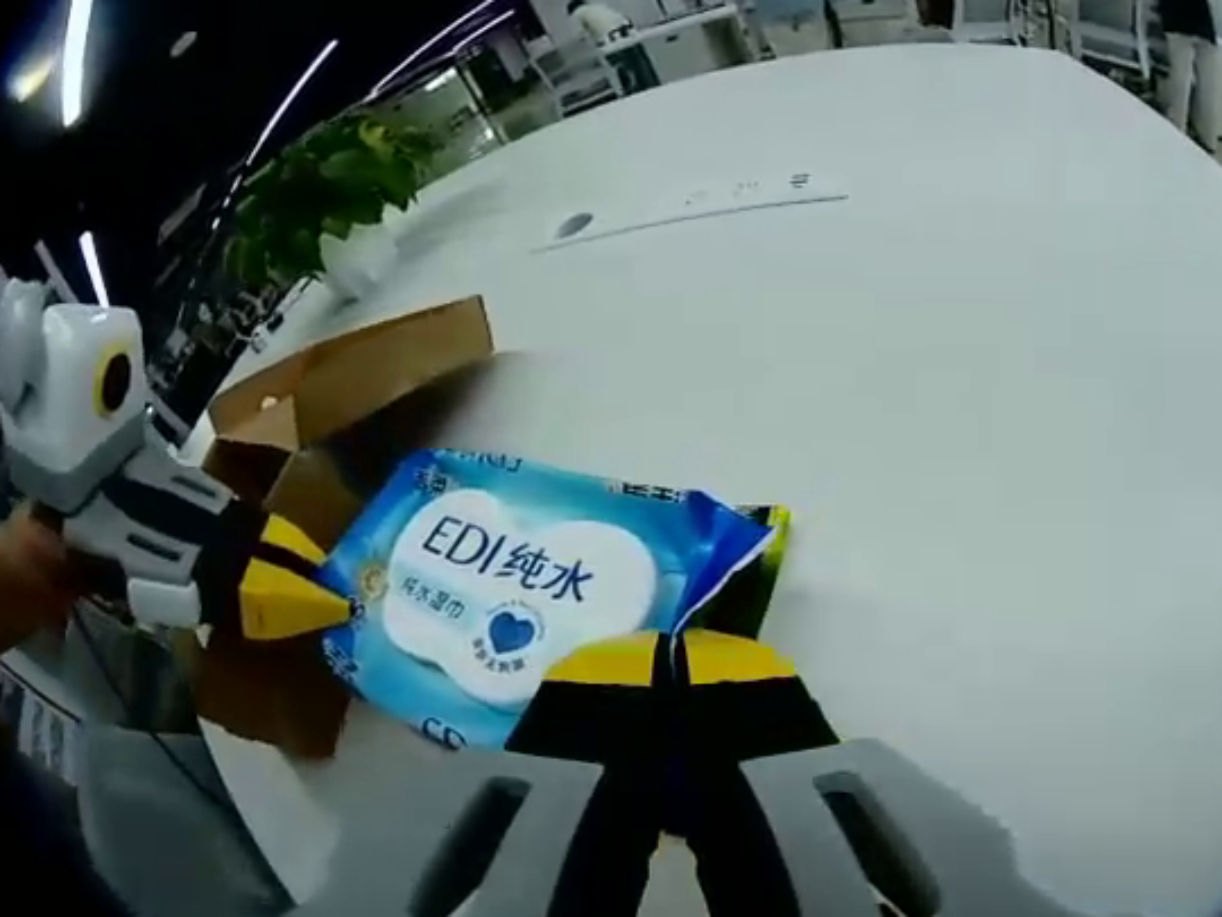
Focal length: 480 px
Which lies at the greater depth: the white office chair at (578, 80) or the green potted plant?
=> the white office chair
